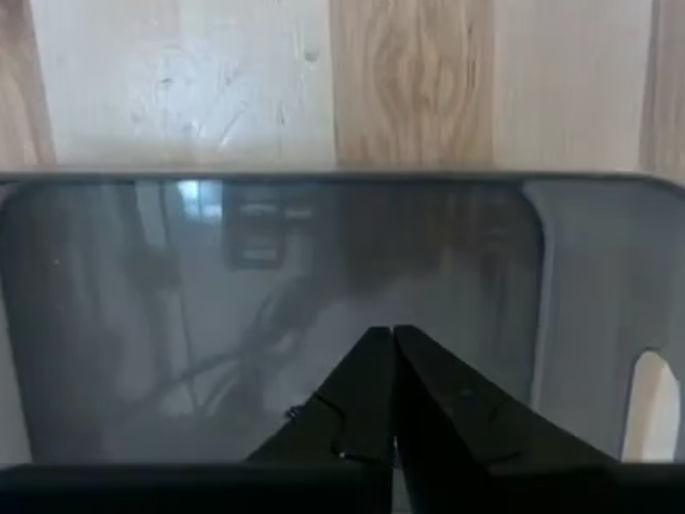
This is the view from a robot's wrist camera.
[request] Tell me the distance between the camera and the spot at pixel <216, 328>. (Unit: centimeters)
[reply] 18 cm.
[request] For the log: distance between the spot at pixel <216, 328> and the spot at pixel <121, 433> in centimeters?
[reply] 5 cm.
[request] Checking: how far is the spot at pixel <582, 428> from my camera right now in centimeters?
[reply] 19 cm.
